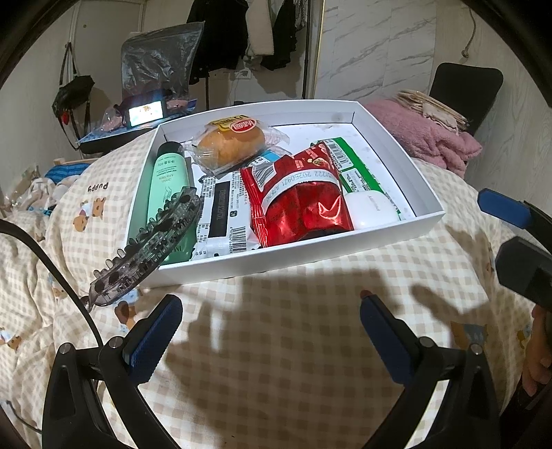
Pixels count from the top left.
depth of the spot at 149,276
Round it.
5 in
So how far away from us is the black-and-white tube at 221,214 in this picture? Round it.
6 in
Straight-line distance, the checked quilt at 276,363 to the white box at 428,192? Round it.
7 in
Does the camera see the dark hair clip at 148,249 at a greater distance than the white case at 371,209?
no
